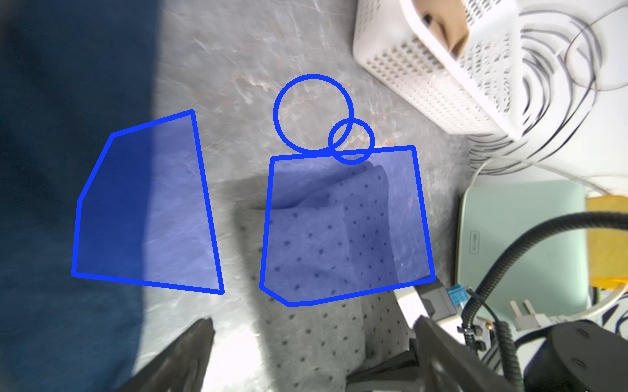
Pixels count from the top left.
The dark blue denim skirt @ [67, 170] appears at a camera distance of 14 cm.
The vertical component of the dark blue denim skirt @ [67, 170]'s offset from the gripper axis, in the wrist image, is 4 cm up.
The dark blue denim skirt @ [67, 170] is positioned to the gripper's left.
